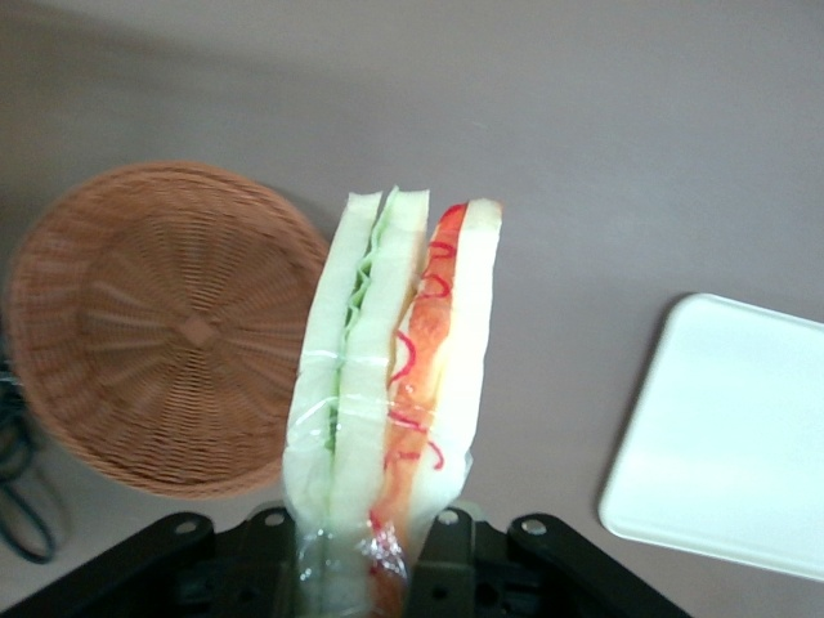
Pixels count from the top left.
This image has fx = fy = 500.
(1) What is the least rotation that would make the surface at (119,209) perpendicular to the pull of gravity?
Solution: 62°.
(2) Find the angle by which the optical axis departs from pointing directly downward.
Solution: 11°.
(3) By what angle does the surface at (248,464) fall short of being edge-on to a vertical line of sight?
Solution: 36°.
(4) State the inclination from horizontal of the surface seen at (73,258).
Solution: 59°.
